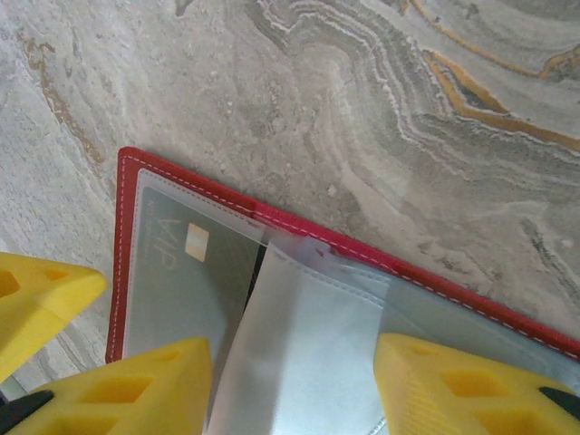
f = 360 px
**Please verify whether the lens is less than 6 inches from the spot at [455, 378]. Reply YES or NO.**
YES

**Guess how far the spot at [549, 169] is from the lens.**
approximately 2.8 inches

**checking depth order, the spot at [127, 308] or the spot at [293, 246] nearer the camera?**
the spot at [293, 246]

**What's the length of the vector from the spot at [299, 30] to the spot at [363, 120]?**
approximately 1.1 inches

**The spot at [117, 237] closer than 4 inches to the lens? Reply YES or NO.**
NO

